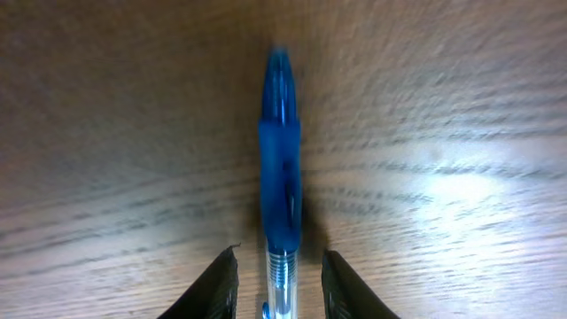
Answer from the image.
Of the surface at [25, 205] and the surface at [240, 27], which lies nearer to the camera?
Looking at the surface at [25, 205] and the surface at [240, 27], the camera sits closer to the surface at [240, 27].
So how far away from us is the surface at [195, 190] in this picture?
The surface at [195, 190] lies at roughly 9.3 centimeters from the camera.
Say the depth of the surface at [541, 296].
In this image, the depth of the surface at [541, 296] is roughly 10.0 centimeters.
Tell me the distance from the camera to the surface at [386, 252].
The distance from the camera to the surface at [386, 252] comes out to 9.7 centimeters.
